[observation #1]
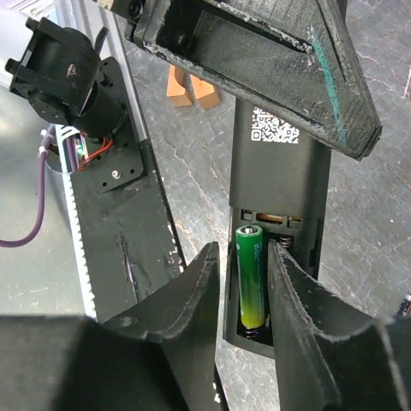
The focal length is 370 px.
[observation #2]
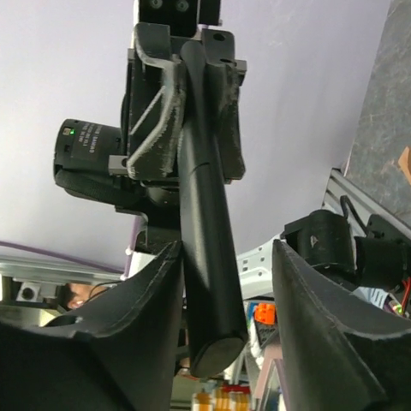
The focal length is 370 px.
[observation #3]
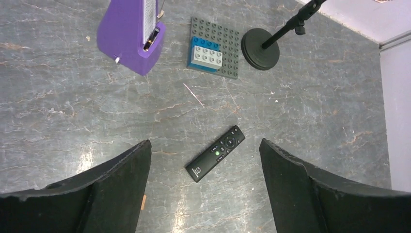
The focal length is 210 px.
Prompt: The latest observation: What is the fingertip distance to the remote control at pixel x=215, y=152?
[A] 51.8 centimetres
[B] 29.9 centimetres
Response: [B] 29.9 centimetres

